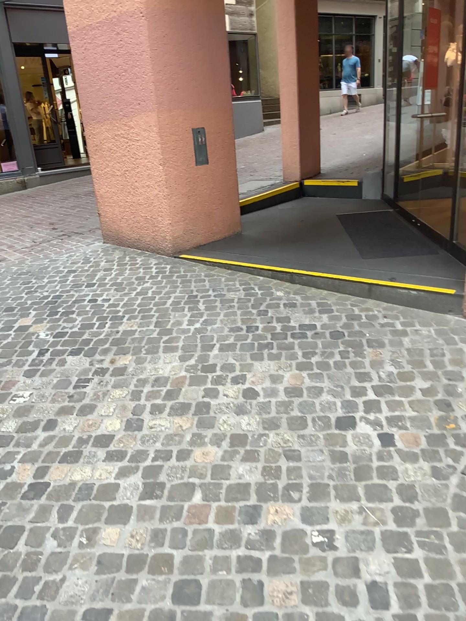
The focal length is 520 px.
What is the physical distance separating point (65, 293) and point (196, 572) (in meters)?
2.65

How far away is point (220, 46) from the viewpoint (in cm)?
448

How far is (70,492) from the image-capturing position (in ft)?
6.74

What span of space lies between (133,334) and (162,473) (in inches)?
49.6

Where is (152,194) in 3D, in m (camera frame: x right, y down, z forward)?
(-0.67, -0.93, 4.38)

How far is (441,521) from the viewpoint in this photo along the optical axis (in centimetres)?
177

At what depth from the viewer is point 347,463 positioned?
2053mm

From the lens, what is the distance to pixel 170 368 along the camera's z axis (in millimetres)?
2828

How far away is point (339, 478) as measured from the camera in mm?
1984

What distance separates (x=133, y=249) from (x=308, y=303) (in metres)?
2.00

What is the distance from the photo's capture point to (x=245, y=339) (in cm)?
304

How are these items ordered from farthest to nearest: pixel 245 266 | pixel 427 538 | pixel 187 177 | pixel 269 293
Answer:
pixel 187 177 > pixel 245 266 > pixel 269 293 > pixel 427 538

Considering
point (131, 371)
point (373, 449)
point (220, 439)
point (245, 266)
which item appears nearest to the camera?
point (373, 449)

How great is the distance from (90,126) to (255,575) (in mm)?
4087

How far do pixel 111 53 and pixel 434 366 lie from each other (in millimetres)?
3438

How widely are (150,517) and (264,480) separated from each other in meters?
0.45

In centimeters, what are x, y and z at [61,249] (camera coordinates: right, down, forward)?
(-163, -51, 491)

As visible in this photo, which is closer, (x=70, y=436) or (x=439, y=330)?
(x=70, y=436)

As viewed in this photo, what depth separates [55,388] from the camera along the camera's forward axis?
9.00 ft

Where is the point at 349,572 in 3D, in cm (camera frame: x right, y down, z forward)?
(37, 85, 163)

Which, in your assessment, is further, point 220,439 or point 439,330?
point 439,330

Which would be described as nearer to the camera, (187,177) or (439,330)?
(439,330)

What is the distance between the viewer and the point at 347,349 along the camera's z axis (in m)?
2.83
